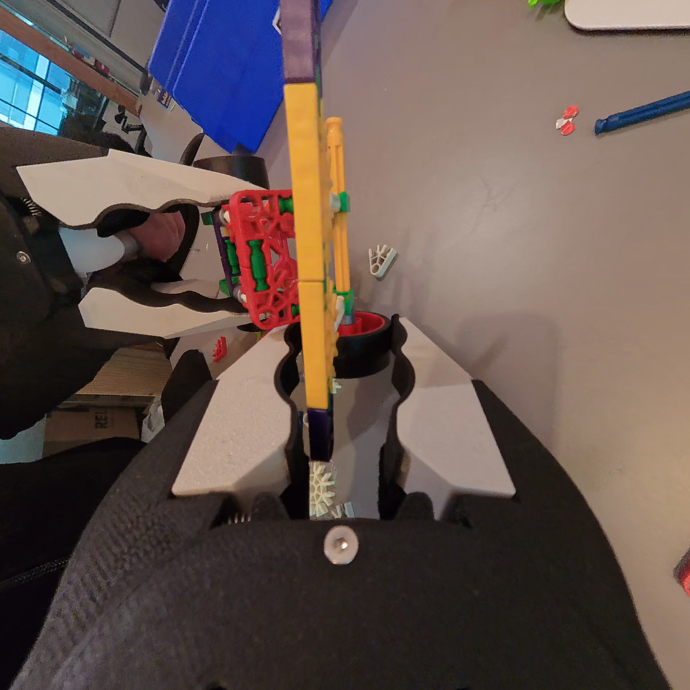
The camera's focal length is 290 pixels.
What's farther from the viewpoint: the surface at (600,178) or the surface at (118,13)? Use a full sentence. As for the surface at (600,178) and the surface at (118,13), the farther away is the surface at (118,13).
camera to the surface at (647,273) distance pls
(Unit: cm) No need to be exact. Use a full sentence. The surface at (647,273) is at a depth of 13 centimeters.
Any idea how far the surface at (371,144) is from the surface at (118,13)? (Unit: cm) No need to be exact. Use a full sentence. The distance separating the surface at (371,144) and the surface at (118,13) is roughly 658 centimeters.
